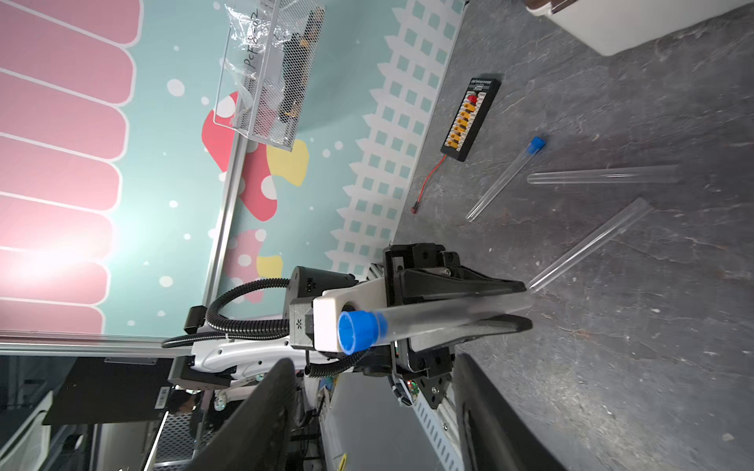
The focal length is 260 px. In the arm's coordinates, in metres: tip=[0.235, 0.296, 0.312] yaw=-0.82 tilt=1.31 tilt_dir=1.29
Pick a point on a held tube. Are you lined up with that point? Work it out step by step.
Held tube: at (448, 314)
Where the gripper would land if lowered straight down: (702, 389)
Error right in the image ≈ -0.023 m
Error up in the image ≈ 0.032 m
Image right, in the arm's axes = (cos(yaw), sin(yaw)) = (cos(-0.82), sin(-0.82)) = (0.682, -0.731)
Image up, in the arm's axes = (-sin(yaw), cos(yaw)) = (0.731, 0.682)
Move = error right × image right + error up × image up = -0.023 × (0.682, -0.731) + 0.032 × (0.731, 0.682) = (0.008, 0.039) m
Target = tip + move = (0.235, 0.296) + (0.008, 0.039) = (0.243, 0.335) m
Length of the move = √(0.008² + 0.039²) = 0.040 m
Lined up (within 0.02 m)? 0.040 ≥ 0.02, so no
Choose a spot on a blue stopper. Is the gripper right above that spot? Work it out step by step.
Blue stopper: at (356, 331)
Where the gripper would land if lowered straight down: (702, 389)
Error right in the image ≈ -0.016 m
Error up in the image ≈ 0.018 m
Image right, in the arm's axes = (cos(yaw), sin(yaw)) = (cos(-0.82), sin(-0.82)) = (0.682, -0.731)
Image up, in the arm's axes = (-sin(yaw), cos(yaw)) = (0.731, 0.682)
Move = error right × image right + error up × image up = -0.016 × (0.682, -0.731) + 0.018 × (0.731, 0.682) = (0.002, 0.024) m
Target = tip + move = (0.235, 0.296) + (0.002, 0.024) = (0.237, 0.320) m
Length of the move = √(0.002² + 0.024²) = 0.024 m
Lined up (within 0.02 m)? 0.024 ≥ 0.02, so no
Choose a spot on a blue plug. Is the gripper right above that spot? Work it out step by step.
Blue plug: at (535, 145)
Where the gripper would land if lowered straight down: (702, 389)
Error right in the image ≈ -0.042 m
Error up in the image ≈ 0.284 m
Image right, in the arm's axes = (cos(yaw), sin(yaw)) = (cos(-0.82), sin(-0.82)) = (0.682, -0.731)
Image up, in the arm's axes = (-sin(yaw), cos(yaw)) = (0.731, 0.682)
Move = error right × image right + error up × image up = -0.042 × (0.682, -0.731) + 0.284 × (0.731, 0.682) = (0.179, 0.224) m
Target = tip + move = (0.235, 0.296) + (0.179, 0.224) = (0.414, 0.520) m
Length of the move = √(0.179² + 0.224²) = 0.287 m
Lined up (within 0.02 m)? 0.287 ≥ 0.02, so no
